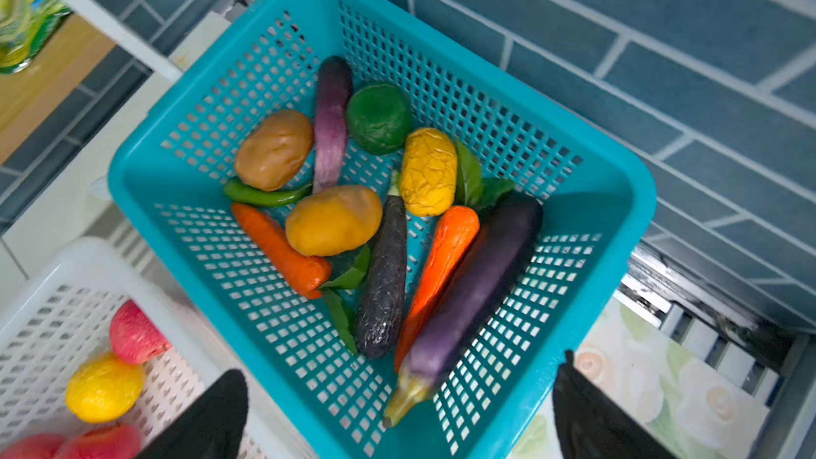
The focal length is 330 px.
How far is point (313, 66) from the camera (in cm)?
36.8
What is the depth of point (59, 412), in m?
0.31
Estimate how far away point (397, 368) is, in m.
0.28
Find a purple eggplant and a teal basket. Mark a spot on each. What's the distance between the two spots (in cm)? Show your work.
Purple eggplant: at (470, 289), depth: about 26.6 cm
Teal basket: at (590, 173), depth: about 24.0 cm
Difference in the image plane: about 11.9 cm
Depth difference = 26.6 - 24.0 = 2.6 cm
Straight-line distance = sqrt(difference in the image plane^2 + depth difference^2) = sqrt(11.9^2 + 2.6^2) = 12.2 cm
